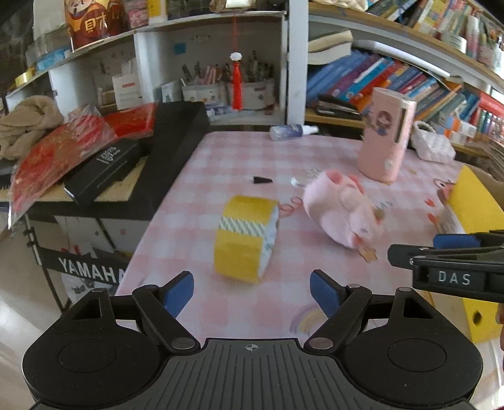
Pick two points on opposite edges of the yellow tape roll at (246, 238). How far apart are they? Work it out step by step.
Physical size: about 8.1 cm
Edge pixels: (237, 279), (253, 196)
Size in the image = sqrt((253 - 237)^2 + (279 - 196)^2) = 85 px
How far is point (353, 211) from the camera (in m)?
0.25
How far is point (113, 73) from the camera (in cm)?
69.4
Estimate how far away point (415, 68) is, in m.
0.45
